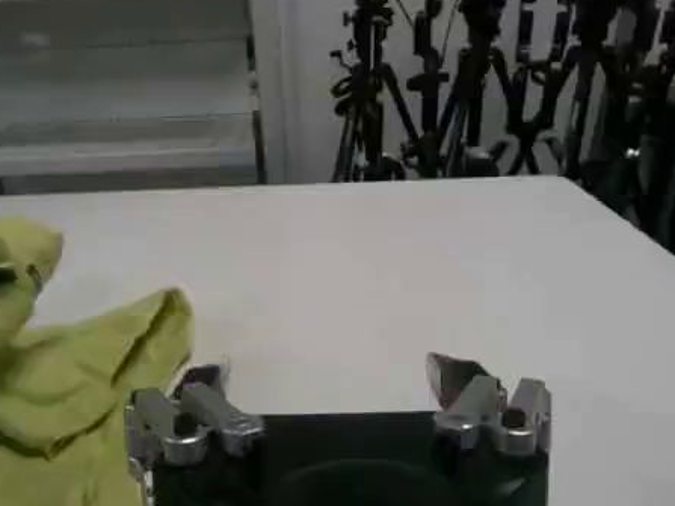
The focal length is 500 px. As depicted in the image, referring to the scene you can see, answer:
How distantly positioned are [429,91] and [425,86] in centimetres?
1.8

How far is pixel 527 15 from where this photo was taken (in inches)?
49.56

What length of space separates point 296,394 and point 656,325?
0.894ft

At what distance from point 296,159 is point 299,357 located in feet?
4.359

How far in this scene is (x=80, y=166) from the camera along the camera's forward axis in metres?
1.131

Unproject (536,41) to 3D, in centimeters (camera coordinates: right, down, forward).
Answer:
(53.1, -56.3, 135.8)

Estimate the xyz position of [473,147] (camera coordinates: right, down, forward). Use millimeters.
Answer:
(349, -272, 1308)

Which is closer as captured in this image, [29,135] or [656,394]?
[656,394]

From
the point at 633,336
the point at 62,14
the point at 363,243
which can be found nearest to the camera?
the point at 633,336

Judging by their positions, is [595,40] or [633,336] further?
[595,40]

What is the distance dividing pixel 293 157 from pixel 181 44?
464mm

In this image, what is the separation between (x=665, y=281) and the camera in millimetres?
434

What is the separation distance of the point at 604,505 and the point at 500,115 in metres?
1.264

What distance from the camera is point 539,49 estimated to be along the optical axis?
4.452 ft

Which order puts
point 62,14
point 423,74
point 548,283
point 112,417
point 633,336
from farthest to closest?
1. point 62,14
2. point 423,74
3. point 548,283
4. point 633,336
5. point 112,417

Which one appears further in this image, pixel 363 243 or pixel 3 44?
pixel 3 44

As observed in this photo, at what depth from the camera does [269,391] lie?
32.4cm

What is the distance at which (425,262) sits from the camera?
48.1 centimetres

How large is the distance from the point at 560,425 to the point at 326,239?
1.003 ft

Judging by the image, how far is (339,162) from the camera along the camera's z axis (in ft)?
4.756

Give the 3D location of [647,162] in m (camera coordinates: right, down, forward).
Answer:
(0.790, -0.231, 1.300)

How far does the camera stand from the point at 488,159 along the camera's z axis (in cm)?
130.7

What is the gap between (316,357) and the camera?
0.354m
